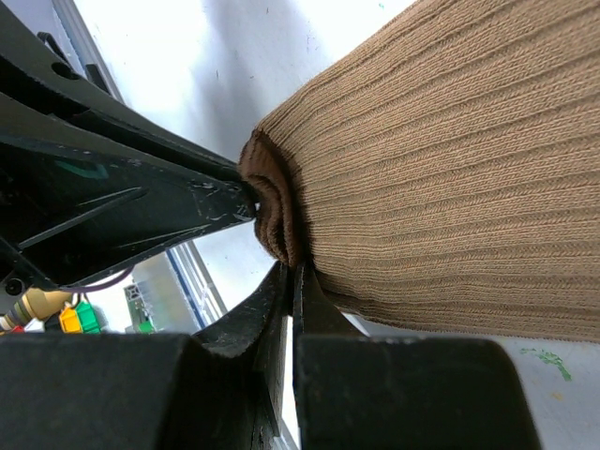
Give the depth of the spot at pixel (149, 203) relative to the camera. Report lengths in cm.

I'd say 12.7 cm.

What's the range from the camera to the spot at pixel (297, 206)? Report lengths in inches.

I'd estimate 5.3 in.

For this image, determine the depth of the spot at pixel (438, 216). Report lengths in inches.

It's roughly 3.4 in from the lens.

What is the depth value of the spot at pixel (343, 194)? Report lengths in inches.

I'd say 4.4 in.

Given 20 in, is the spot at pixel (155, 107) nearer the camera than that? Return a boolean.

True

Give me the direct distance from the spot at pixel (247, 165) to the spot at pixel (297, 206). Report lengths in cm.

Somewhere around 2.3 cm.

